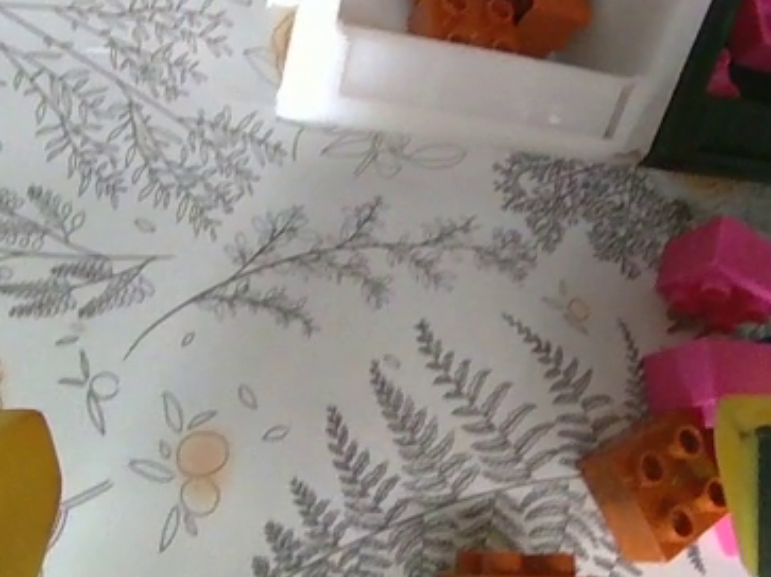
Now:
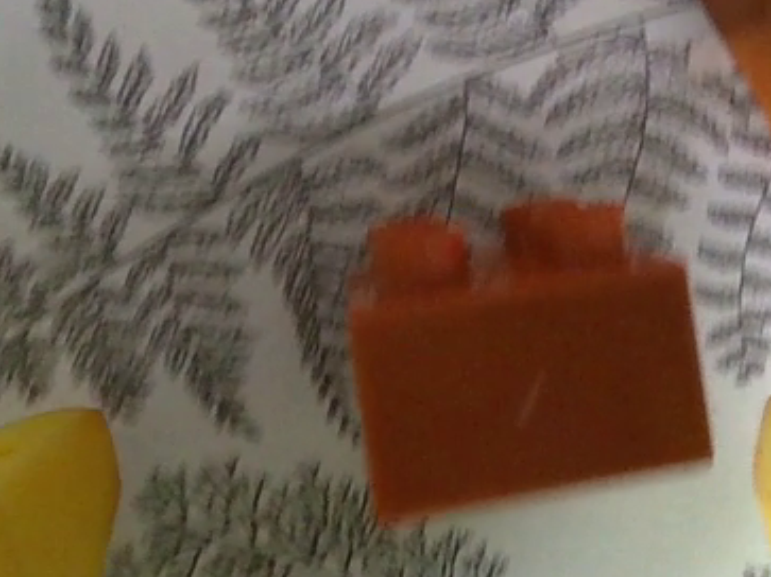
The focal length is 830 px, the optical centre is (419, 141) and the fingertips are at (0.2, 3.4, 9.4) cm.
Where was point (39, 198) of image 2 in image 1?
[309, 510]
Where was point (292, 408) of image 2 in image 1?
out of view
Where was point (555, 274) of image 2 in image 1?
out of view
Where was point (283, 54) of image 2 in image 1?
[423, 463]
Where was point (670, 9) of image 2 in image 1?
[578, 476]
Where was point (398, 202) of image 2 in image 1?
[461, 544]
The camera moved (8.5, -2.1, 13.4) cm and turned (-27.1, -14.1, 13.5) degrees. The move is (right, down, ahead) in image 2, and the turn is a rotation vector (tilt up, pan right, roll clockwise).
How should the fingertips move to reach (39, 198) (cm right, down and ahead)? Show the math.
In image 1: (309, 510)
Lens distortion: small
Without the rotation = (309, 510) rotated by (27.1, 14.1, -13.5) degrees = (554, 89)
Disparity in x = 554 - 39 = 515 px
Pixels from centre = 554 - 419 = 135 px
Depth = (focal length * move right - pixels from centre * move ahead) / disparity = (830 * 8.5 - 135 * 13.4) / 515 = (7055 - 1809) / 515 = 5246 / 515 = 10.2 cm
Right of the camera = (x - centre x) * depth / focal length = (39 - 419) * 10.2 / 830 = -4.7 cm
Down from the camera = (y - centre y) * depth / focal length = (198 - 141) * 10.2 / 830 = 0.7 cm
From the fingertips = (right, down, depth) - fingertips = (-4.7, 0.7, 10.2) - (0.2, 3.4, 9.4) = (-4.9, -2.7, 0.8) cm
Between the fingers? no
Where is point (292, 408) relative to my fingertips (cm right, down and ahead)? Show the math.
In image 1: out of view, so can't triangulate
Depth ~ 10.2 cm
Right of the camera = (x - centre x) * depth / focal length = (292 - 419) * 10.2 / 830 = -1.6 cm
Down from the camera = (y - centre y) * depth / focal length = (408 - 141) * 10.2 / 830 = 3.3 cm
From the fingertips = (right, down, depth) - fingertips = (-1.6, 3.3, 10.2) - (0.2, 3.4, 9.4) = (-1.8, -0.1, 0.8) cm
Between the fingers? maybe
